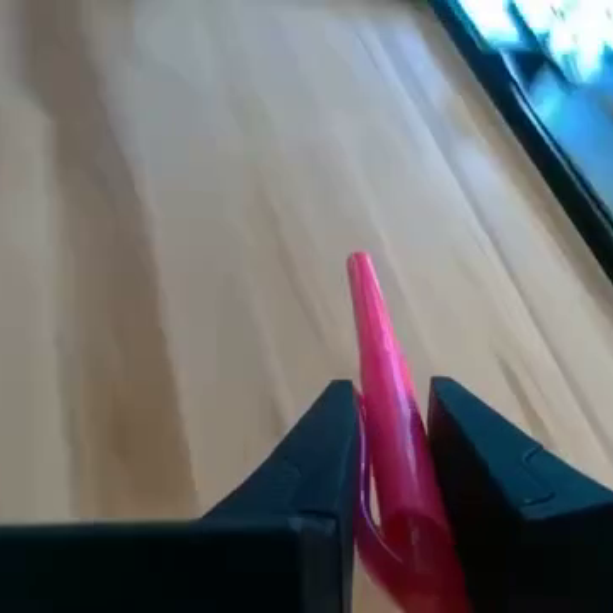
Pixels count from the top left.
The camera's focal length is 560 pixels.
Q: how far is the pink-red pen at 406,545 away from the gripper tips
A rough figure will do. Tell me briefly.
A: approx 3 cm
